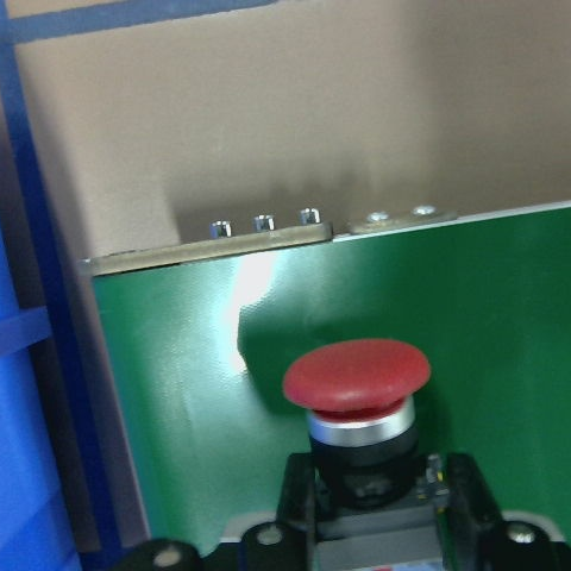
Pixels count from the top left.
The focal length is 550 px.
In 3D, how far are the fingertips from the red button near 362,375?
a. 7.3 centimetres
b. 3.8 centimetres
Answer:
b
